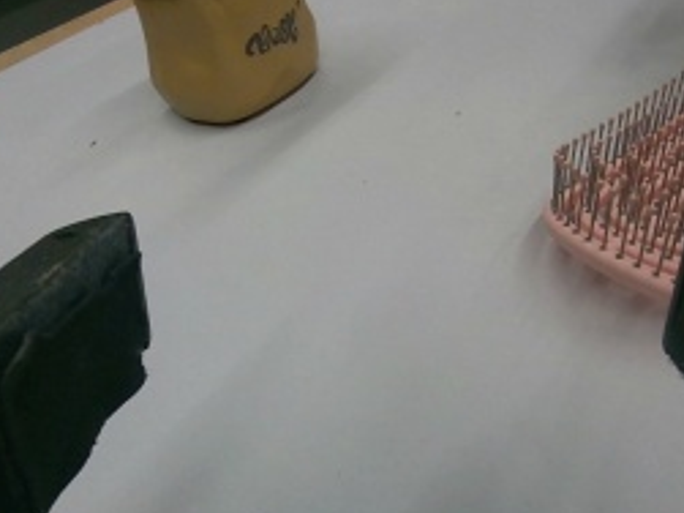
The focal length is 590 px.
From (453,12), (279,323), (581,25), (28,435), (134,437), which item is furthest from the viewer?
(453,12)

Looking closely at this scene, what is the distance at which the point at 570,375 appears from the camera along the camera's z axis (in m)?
0.155

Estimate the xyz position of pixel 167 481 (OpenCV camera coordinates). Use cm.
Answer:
(-4.4, 5.7, 15.1)

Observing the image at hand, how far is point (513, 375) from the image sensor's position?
158mm

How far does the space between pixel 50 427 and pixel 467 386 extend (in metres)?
0.110

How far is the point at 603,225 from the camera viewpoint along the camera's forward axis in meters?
0.178

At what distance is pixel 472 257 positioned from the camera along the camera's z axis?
19.3 centimetres

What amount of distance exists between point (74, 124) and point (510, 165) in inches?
8.84

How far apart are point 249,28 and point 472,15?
0.145m

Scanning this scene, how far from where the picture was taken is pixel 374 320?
0.590ft

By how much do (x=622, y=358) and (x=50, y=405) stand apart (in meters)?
0.139

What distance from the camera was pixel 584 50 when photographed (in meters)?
0.286

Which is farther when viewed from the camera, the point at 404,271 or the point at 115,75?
the point at 115,75

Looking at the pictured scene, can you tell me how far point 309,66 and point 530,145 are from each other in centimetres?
12.2

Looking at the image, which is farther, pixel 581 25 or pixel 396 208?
pixel 581 25

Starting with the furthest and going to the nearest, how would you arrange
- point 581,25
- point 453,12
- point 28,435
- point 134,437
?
point 453,12 → point 581,25 → point 134,437 → point 28,435

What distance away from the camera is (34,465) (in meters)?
0.070

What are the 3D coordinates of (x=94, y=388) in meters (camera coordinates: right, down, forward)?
(-0.034, 0.018, 0.083)

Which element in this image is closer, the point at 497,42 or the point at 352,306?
the point at 352,306

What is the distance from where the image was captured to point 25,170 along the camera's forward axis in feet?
0.936

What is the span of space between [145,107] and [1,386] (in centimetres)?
27.4

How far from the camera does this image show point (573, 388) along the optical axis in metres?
0.151

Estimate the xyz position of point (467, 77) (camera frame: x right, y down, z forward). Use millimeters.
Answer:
(60, -86, 283)
